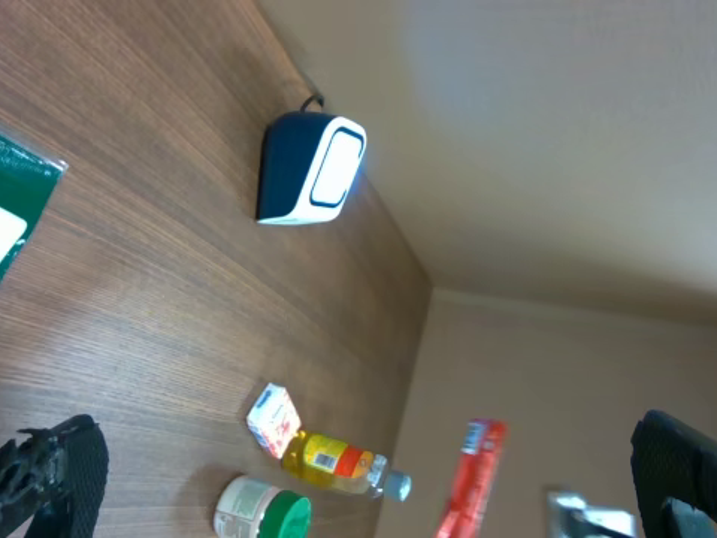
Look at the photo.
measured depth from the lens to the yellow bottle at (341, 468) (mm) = 596
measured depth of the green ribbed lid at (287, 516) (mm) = 487
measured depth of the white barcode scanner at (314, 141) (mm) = 463
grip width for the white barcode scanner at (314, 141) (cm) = 10.2
